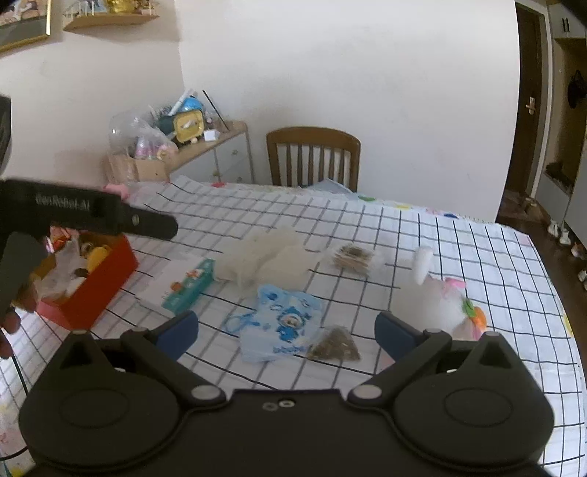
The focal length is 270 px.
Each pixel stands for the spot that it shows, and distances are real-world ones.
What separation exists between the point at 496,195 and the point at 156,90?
66.79 inches

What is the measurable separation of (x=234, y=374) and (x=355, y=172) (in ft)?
3.14

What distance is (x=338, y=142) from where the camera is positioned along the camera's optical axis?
103.5 cm

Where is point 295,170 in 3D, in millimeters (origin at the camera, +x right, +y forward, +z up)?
(35, 1270, 382)

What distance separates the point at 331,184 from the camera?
1.12 m

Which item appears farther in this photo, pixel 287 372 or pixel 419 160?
pixel 419 160

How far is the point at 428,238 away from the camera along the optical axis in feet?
1.46

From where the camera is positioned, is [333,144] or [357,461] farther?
[333,144]

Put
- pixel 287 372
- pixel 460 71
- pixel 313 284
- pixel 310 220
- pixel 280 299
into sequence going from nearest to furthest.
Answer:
pixel 287 372 → pixel 280 299 → pixel 313 284 → pixel 310 220 → pixel 460 71

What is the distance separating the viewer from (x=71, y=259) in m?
0.43

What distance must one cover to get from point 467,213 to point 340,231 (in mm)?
1025

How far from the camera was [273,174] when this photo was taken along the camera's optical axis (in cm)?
129.6

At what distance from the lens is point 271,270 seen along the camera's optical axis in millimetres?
365

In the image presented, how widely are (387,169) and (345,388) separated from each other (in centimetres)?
111.4

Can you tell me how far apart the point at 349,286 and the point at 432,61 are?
1.05 meters

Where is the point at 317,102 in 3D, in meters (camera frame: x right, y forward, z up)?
(0.128, 1.081, 0.655)

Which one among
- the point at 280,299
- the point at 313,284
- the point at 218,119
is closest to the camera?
the point at 280,299

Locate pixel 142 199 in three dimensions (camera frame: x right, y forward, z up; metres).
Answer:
(-0.407, 0.674, 0.142)

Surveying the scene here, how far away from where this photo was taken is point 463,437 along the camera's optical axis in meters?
0.04

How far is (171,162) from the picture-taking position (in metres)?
0.86

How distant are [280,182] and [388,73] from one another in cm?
73.8

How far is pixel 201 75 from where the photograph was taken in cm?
113.3

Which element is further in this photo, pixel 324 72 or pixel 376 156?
pixel 376 156
